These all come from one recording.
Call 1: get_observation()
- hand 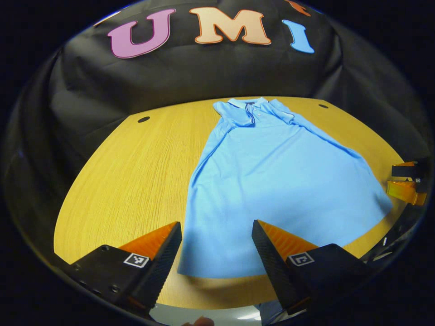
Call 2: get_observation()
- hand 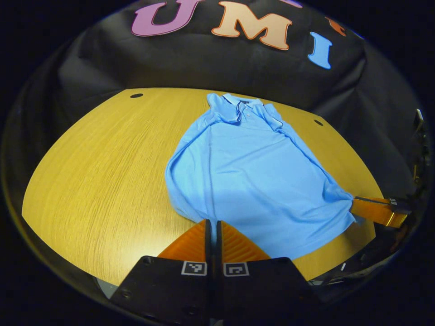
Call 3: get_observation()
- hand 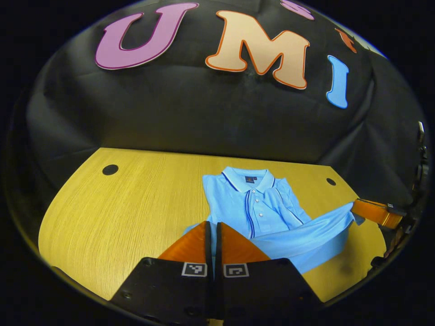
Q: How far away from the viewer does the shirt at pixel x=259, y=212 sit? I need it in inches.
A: 11.9 in.
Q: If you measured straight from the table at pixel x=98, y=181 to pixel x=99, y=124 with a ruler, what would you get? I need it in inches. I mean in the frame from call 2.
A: 9.6 in.
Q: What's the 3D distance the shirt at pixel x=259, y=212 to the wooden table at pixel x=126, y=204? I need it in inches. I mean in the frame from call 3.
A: 12.1 in.
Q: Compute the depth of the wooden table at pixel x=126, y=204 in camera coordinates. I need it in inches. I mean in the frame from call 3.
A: 10.6 in.
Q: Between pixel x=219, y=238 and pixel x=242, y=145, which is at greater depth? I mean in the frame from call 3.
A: Pixel x=242, y=145.
